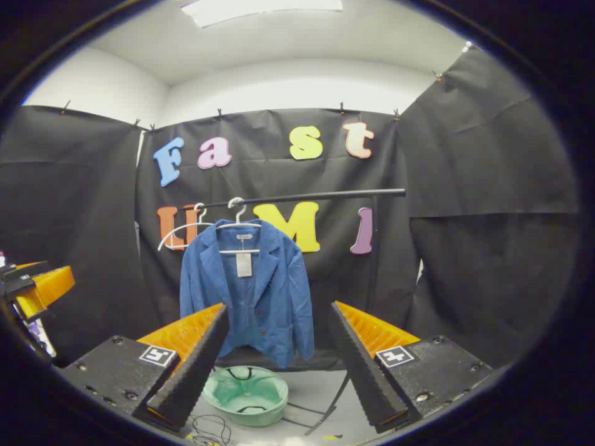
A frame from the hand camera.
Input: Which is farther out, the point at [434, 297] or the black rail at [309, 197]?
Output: point at [434, 297]
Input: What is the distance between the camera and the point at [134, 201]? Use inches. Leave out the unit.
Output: 36.1
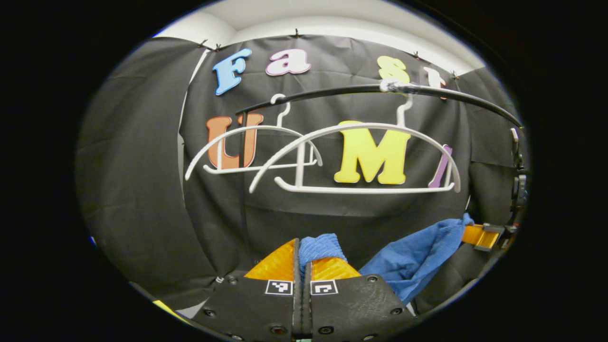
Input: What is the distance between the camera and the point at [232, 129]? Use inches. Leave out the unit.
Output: 24.7
